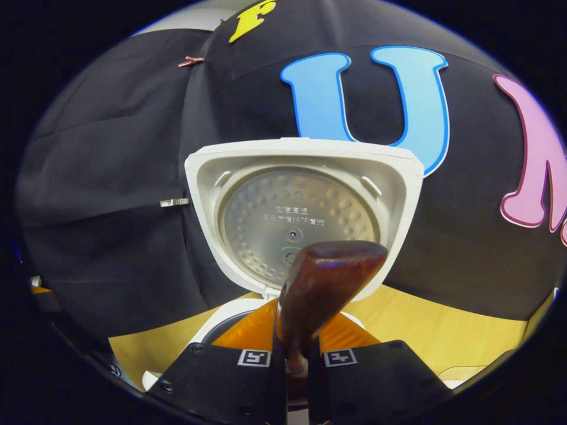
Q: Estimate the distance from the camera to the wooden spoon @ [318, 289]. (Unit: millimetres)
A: about 61 millimeters
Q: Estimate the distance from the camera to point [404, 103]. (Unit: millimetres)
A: about 203 millimeters
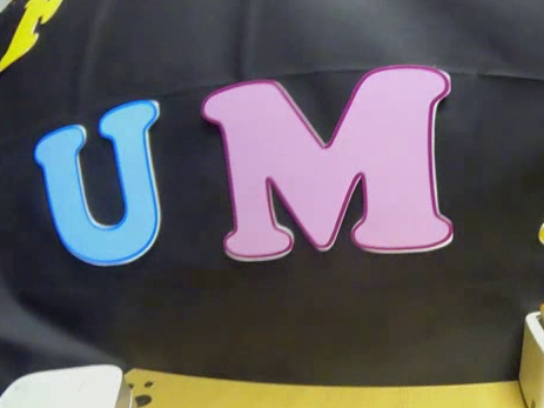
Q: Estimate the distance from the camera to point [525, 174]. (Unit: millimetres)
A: about 469 millimeters
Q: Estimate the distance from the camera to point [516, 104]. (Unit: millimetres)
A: about 447 millimeters
